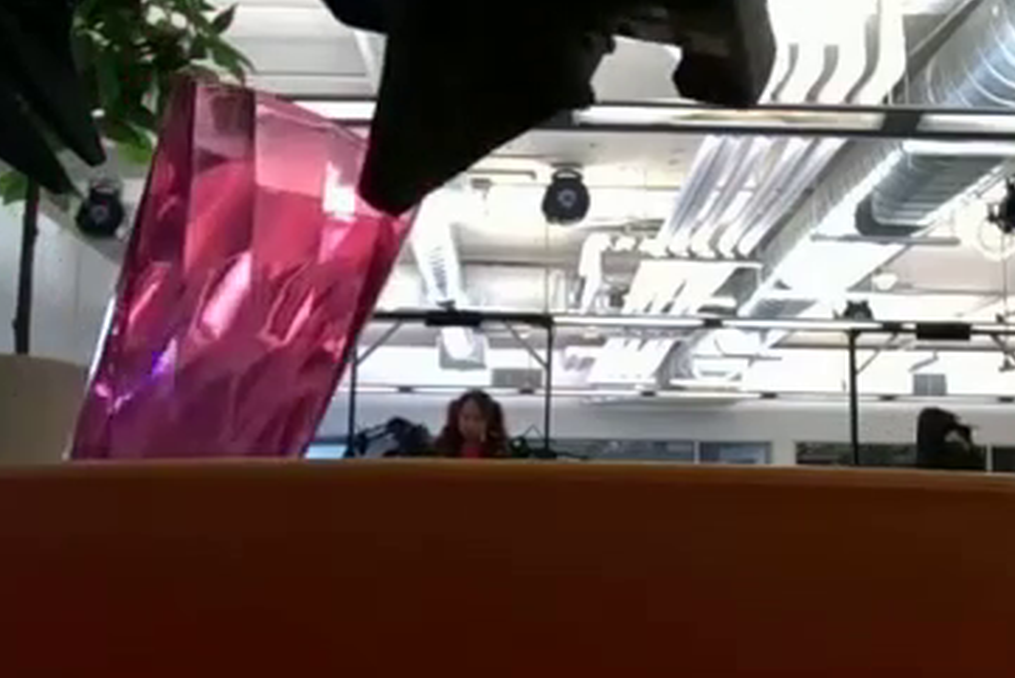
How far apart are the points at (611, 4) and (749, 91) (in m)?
0.051
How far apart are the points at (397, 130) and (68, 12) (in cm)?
24.2
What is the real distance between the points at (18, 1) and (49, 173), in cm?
7.8
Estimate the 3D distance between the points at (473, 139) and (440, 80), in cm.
2.3
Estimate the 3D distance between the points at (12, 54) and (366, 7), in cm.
16.5
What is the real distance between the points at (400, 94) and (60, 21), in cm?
23.6
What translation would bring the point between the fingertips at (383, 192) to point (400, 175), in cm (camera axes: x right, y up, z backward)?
0.6, 0.4, 0.5
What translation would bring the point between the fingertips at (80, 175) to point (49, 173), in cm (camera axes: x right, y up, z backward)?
-1.4, 0.1, 0.2
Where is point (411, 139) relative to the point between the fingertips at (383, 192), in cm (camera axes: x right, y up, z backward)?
1.0, 1.4, 0.8
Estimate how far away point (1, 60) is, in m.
0.401
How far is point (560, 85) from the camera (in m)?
0.306
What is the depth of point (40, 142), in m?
0.448
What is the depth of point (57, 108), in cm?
41.8
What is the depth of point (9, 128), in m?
0.436
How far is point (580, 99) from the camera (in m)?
0.309
